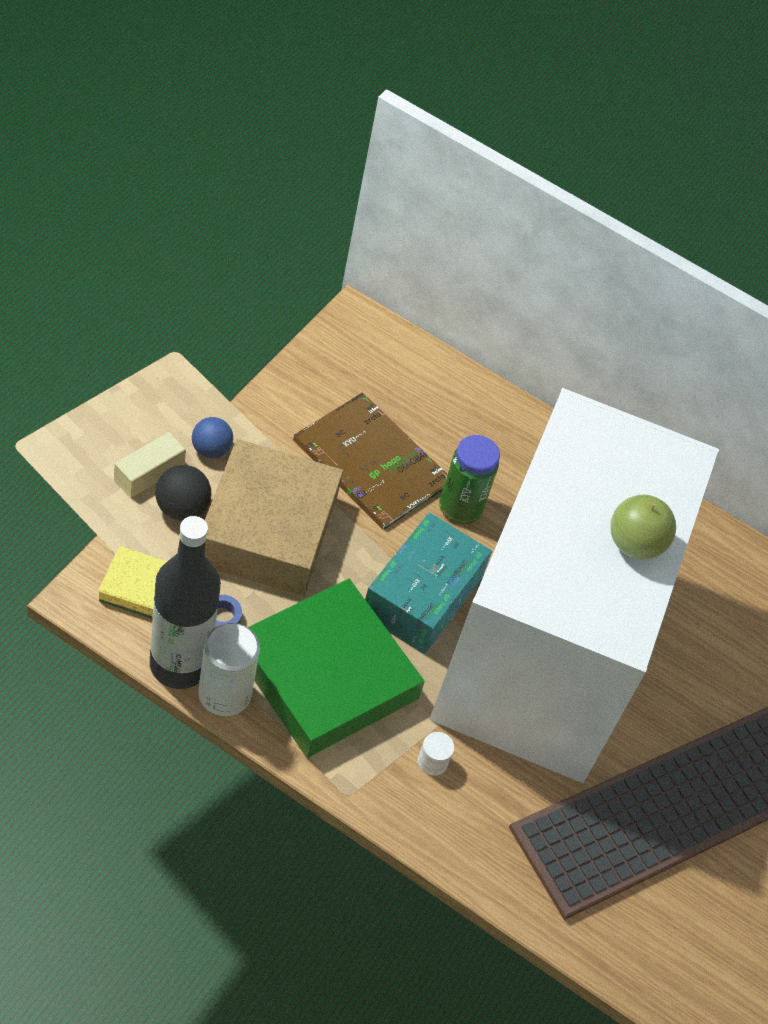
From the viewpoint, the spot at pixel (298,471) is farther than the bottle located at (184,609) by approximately 0.3 m.
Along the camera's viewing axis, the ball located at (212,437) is 2.2 m out.
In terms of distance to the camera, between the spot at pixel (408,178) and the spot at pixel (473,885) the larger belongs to the spot at pixel (408,178).
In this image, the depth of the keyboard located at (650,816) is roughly 2.1 m.
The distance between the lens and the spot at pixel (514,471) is 2.4 m.
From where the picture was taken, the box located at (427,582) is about 2.1 m away.
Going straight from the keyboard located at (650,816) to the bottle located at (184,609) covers 0.6 m.
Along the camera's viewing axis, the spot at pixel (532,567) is 1.9 m out.
